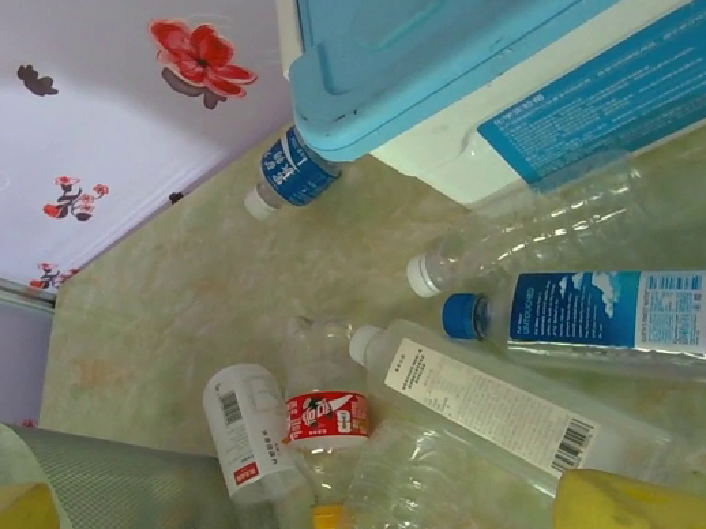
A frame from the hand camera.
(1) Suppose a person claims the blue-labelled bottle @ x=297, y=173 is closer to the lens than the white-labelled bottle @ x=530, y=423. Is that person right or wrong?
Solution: Wrong.
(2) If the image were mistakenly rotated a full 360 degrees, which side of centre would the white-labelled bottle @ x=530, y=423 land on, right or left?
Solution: Right.
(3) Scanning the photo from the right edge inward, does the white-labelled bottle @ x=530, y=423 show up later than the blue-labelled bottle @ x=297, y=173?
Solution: No.
